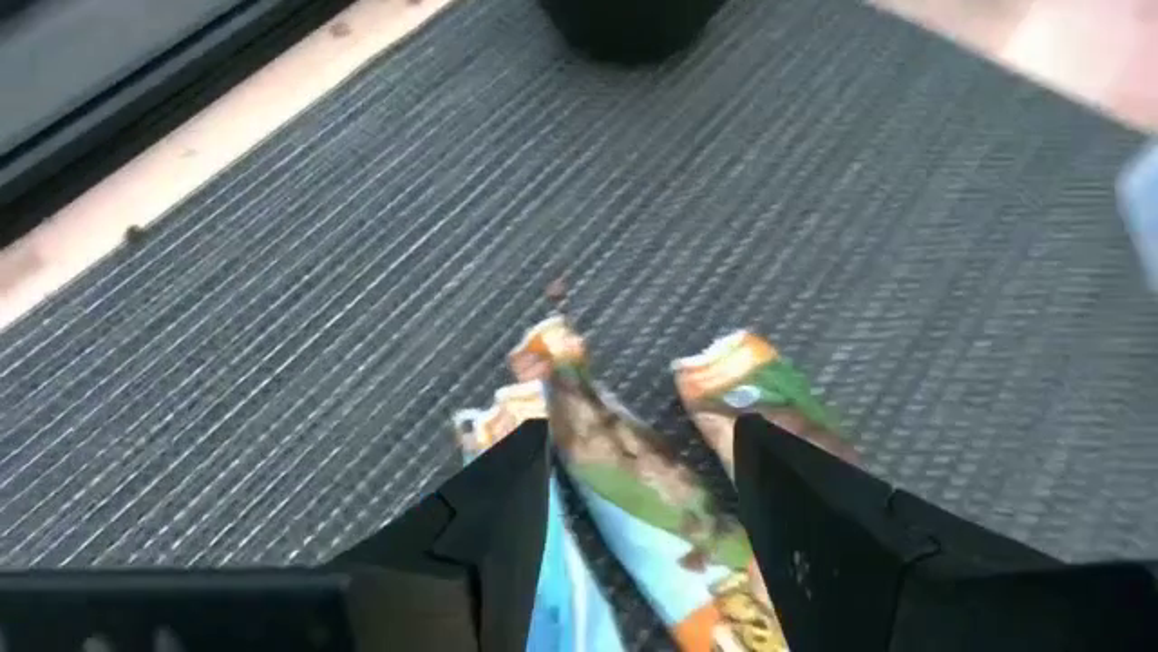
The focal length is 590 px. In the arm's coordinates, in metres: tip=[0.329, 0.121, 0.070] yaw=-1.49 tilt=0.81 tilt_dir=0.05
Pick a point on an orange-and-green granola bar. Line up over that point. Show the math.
Orange-and-green granola bar: pixel (634, 475)
Spot straight below the gripper: (614, 492)
Offset right in the image ≈ 0.006 m
Offset up in the image ≈ 0.004 m
Image right, in the arm's axes = (cos(yaw), sin(yaw)) = (cos(-1.49), sin(-1.49)) = (0.081, -0.997)
Image up, in the arm's axes = (-sin(yaw), cos(yaw)) = (0.997, 0.081)
Move = offset right × image right + offset up × image up = 0.006 × (0.081, -0.997) + 0.004 × (0.997, 0.081) = (0.004, -0.006) m
Goal = tip + move = (0.329, 0.121) + (0.004, -0.006) = (0.333, 0.115) m
Length of the move = √(0.004² + (-0.006)²) = 0.007 m
Lined up before the move (within 0.02 m)? 0.007 < 0.02, so yes
